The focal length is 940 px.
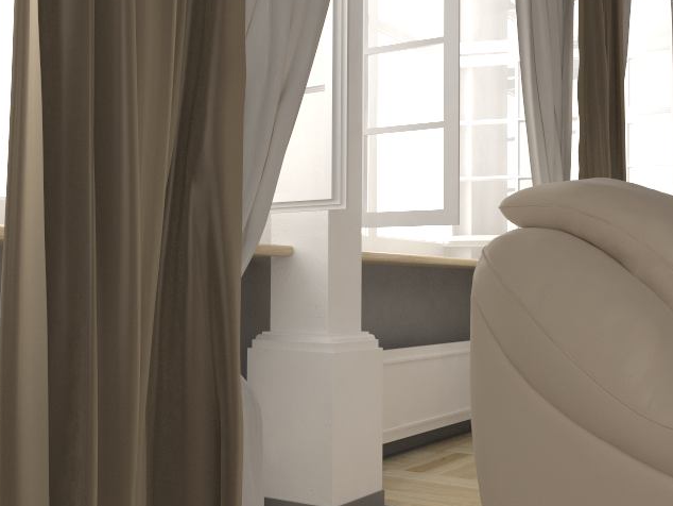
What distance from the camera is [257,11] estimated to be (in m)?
1.90

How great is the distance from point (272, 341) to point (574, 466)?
1.33 m

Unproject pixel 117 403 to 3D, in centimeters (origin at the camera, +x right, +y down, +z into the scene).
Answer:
(-31, 21, 131)

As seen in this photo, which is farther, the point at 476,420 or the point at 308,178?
the point at 308,178

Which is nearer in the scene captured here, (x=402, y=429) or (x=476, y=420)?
(x=476, y=420)

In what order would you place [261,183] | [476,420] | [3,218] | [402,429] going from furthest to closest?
[402,429] → [3,218] → [261,183] → [476,420]

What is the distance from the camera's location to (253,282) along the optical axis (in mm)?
3038

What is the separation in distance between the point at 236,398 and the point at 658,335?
2.29ft

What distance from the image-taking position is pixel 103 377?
1315 millimetres

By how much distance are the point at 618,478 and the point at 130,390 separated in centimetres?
79

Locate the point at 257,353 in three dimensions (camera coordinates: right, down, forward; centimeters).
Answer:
(-24, 30, 279)

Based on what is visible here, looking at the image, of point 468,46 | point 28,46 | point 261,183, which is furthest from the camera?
point 468,46

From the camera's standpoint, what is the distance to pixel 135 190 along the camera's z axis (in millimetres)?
1346

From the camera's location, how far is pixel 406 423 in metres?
3.74

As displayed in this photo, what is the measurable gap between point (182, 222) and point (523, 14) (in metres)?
1.91

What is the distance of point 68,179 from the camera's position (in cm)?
130

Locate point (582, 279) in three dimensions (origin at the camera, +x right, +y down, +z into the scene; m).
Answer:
(0.42, 0.04, 1.65)

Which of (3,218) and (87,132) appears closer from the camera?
(87,132)

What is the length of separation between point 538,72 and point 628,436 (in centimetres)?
197

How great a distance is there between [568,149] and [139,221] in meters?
2.54

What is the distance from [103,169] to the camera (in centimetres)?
134

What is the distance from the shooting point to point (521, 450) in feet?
5.38

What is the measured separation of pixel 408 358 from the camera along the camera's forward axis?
12.3ft
